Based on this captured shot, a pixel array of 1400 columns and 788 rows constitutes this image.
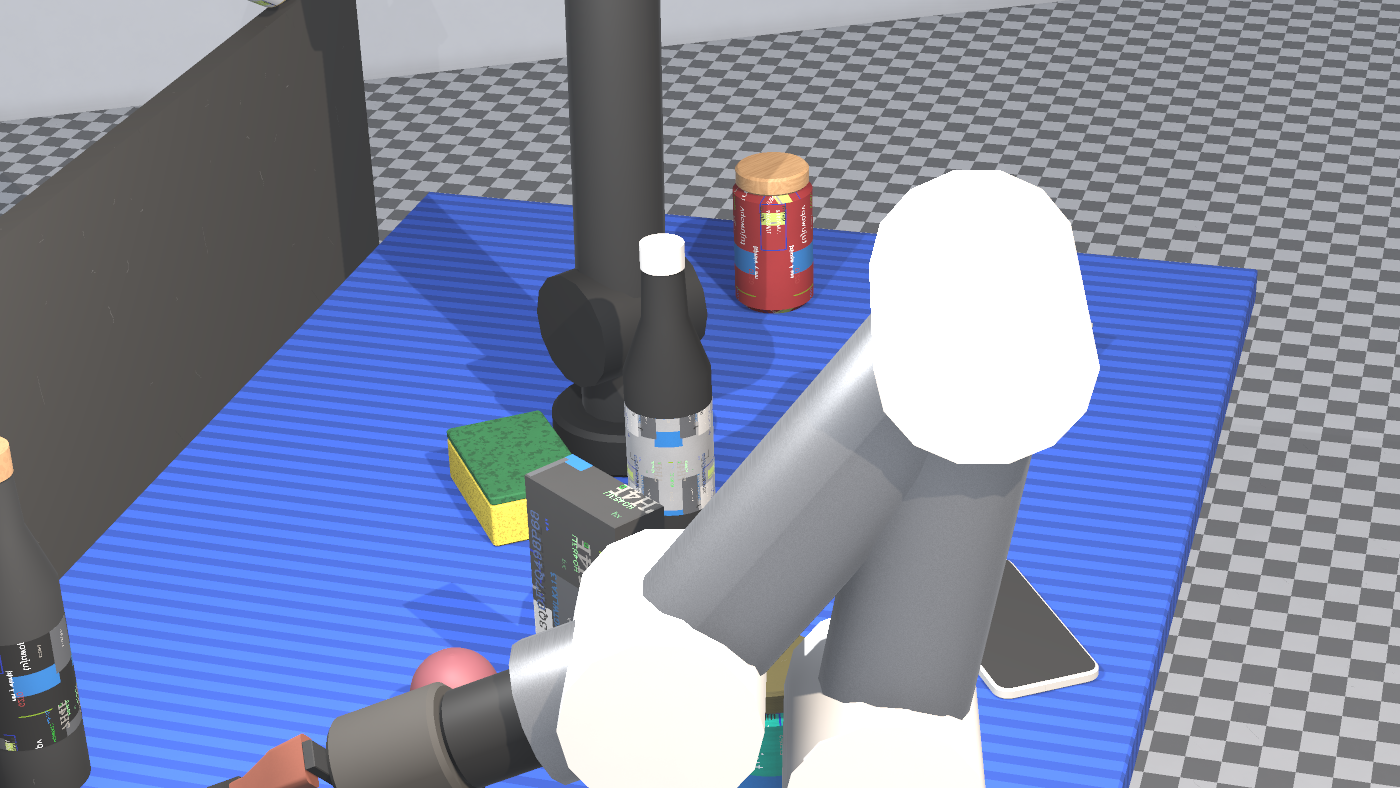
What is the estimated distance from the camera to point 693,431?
70.12 inches

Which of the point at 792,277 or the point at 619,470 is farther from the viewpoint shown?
the point at 792,277

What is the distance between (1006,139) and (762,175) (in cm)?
285.5

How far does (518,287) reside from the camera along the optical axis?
2.228 meters

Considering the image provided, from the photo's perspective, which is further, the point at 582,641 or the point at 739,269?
the point at 739,269

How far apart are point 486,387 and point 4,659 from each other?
591 mm

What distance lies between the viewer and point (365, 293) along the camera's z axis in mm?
2226

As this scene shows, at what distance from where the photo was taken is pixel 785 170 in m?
2.125

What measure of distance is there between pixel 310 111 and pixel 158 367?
326mm

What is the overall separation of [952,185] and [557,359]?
0.712 metres

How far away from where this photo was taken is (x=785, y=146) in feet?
16.118

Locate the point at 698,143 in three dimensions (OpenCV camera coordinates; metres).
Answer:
(-0.003, -0.468, 4.939)

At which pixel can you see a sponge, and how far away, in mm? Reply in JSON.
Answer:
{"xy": [501, 469], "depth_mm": 1870}

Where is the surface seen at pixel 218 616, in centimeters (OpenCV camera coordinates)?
(-32.5, 15.0, 178.5)

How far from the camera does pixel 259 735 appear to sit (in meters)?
1.660

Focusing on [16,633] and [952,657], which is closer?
[952,657]

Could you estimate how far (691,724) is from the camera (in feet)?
4.268

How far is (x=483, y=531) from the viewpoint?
6.147 ft

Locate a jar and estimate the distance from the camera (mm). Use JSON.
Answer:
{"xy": [773, 232], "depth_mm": 2128}
